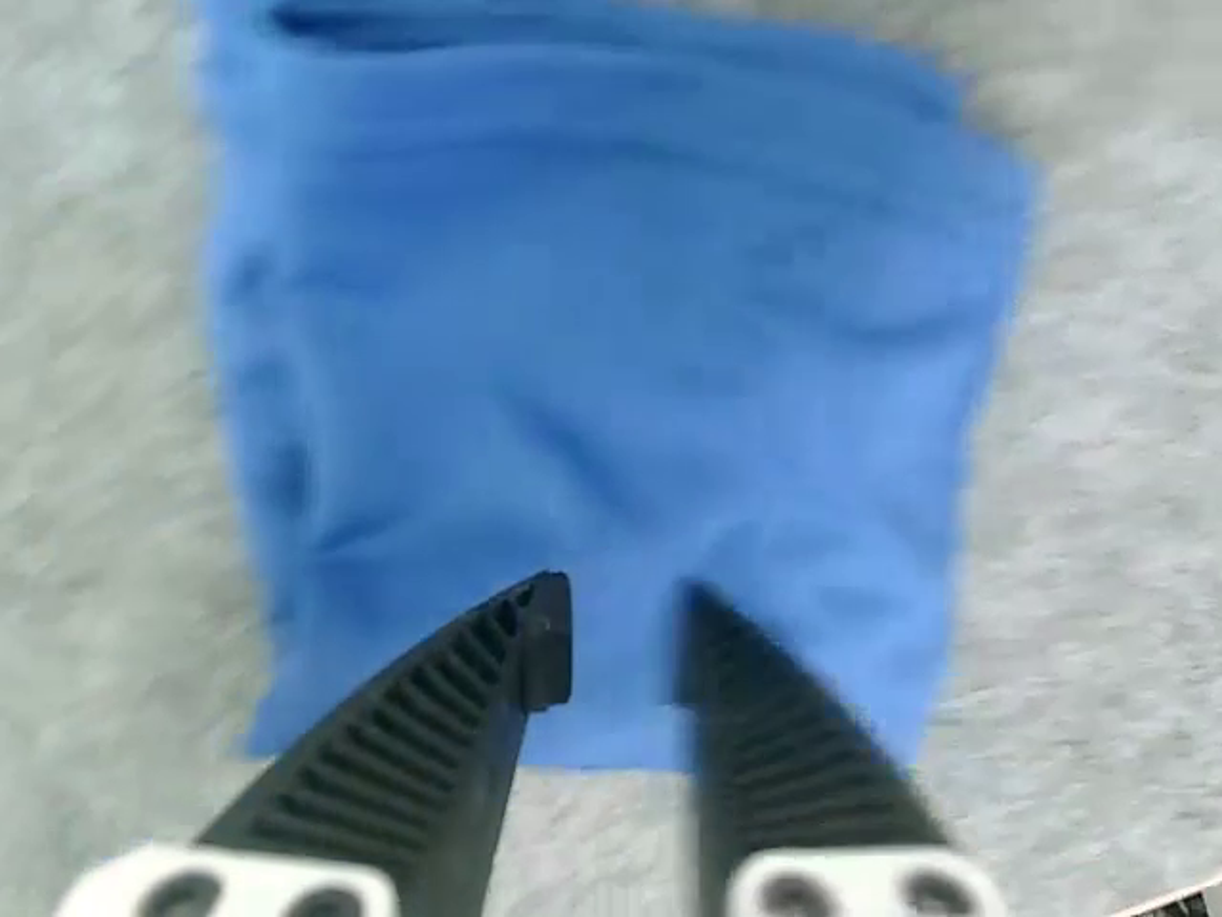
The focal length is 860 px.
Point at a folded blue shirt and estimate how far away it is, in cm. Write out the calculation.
Position in the image: (611, 362)
Edges: (220, 384), (984, 384)
Size in pixels = 984 - 220 = 764 px
Physical size ≈ 16.7 cm
Distance = focal length * physical size / size in pixels = 860 * 16.7 / 764 = 18.8 cm
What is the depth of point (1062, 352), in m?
0.200
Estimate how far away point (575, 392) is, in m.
0.186
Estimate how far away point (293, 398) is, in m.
0.184
